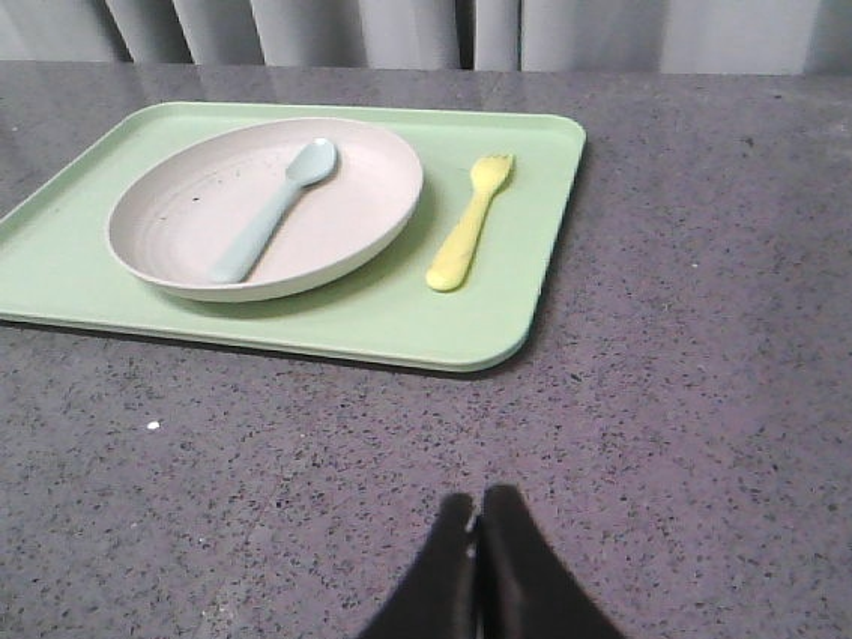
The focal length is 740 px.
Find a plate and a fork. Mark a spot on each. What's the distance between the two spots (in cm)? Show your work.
Plate: pixel (182, 214), depth: about 50.3 cm
Fork: pixel (492, 169), depth: about 50.9 cm
Difference in the image plane: about 21.2 cm
Depth difference = 50.9 - 50.3 = 0.6 cm
Straight-line distance = sqrt(difference in the image plane^2 + depth difference^2) = sqrt(21.2^2 + 0.6^2) = 21.2 cm
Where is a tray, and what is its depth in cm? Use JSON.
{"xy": [379, 314], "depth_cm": 41.6}
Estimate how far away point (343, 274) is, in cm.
42.4
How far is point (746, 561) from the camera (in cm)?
29.0
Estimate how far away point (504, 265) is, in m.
0.440
